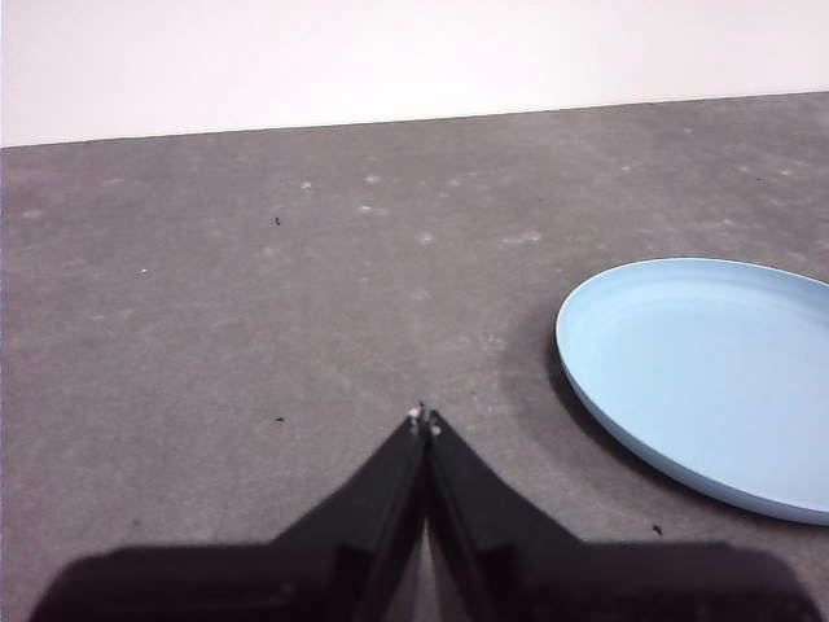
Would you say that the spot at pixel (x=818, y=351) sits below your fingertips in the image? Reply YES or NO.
NO

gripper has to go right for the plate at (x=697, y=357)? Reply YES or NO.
YES

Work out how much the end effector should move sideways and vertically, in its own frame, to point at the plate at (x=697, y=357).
15.3 cm to the right, 6.9 cm down

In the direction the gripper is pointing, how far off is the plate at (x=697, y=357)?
19.8 cm

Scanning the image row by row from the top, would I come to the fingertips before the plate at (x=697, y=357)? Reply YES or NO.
NO

